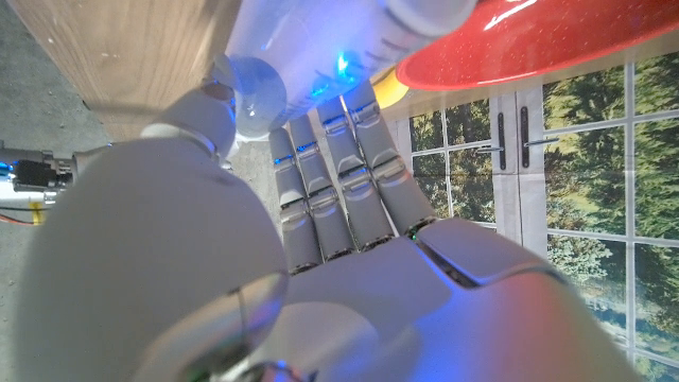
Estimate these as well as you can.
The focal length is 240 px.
Measured from the camera, the spot at (526, 58) is 7.6 inches away.
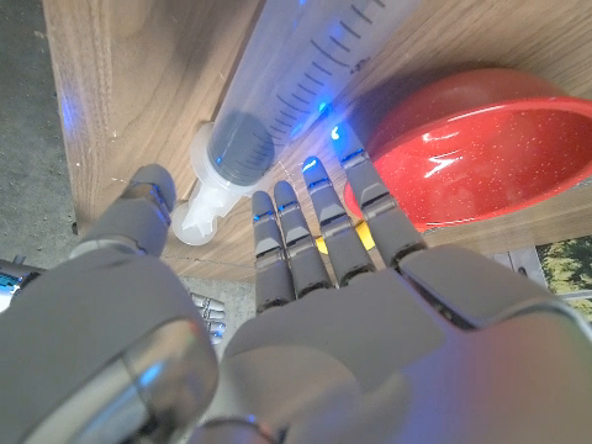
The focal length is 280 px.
Measured from the camera, the spot at (180, 221) is 12.8 inches away.
